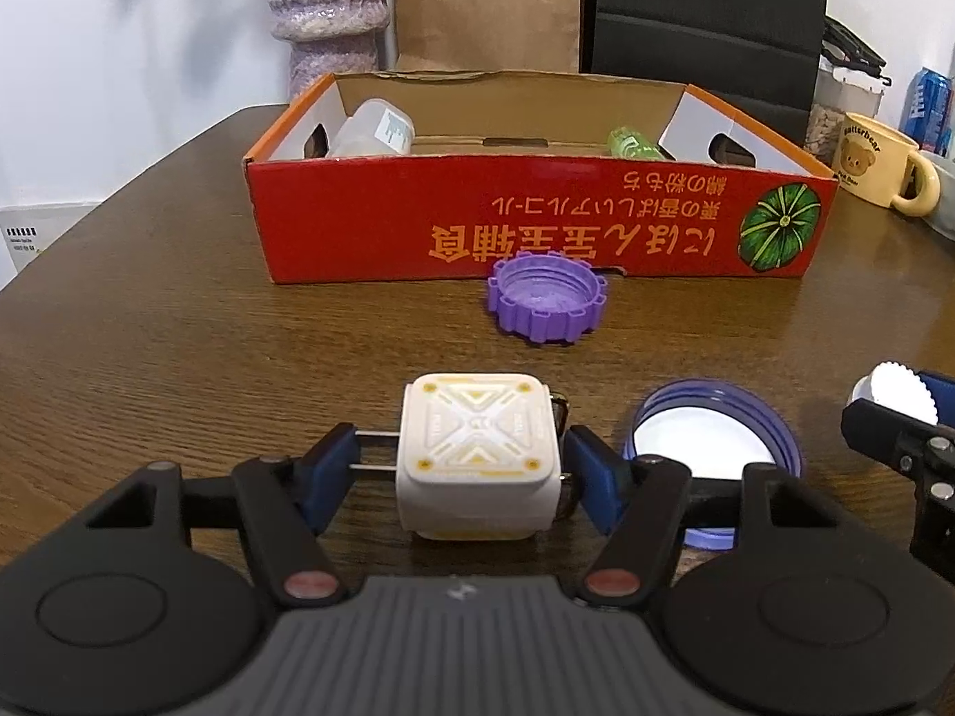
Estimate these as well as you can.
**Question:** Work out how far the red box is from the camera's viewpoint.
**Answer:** 0.249 metres

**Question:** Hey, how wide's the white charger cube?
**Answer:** 0.042 metres

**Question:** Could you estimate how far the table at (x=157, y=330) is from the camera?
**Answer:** 0.235 metres

